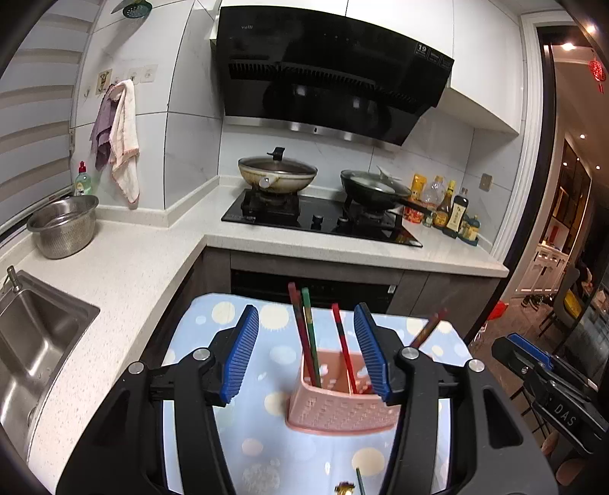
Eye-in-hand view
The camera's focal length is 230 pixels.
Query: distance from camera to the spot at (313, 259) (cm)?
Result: 73
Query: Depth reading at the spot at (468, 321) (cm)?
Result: 97
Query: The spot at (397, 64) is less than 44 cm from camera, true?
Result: No.
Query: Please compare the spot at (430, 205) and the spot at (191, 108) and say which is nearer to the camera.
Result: spot at (191, 108)
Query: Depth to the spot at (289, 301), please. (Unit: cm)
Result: 81
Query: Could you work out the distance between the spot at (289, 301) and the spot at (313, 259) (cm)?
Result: 19
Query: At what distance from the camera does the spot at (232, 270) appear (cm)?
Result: 74
